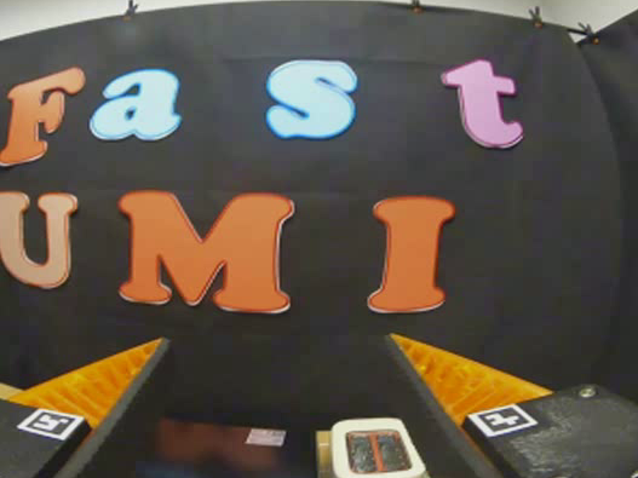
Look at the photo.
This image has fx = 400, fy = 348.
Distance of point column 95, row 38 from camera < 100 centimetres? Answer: Yes.
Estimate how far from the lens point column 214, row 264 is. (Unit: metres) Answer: About 0.692 metres from the camera.
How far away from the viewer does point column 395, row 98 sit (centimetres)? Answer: 68.8 centimetres.
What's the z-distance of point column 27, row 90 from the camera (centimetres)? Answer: 65.4 centimetres from the camera.
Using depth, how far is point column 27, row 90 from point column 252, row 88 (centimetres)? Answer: That's roughly 53.7 centimetres.
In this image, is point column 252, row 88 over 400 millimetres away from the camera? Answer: Yes.
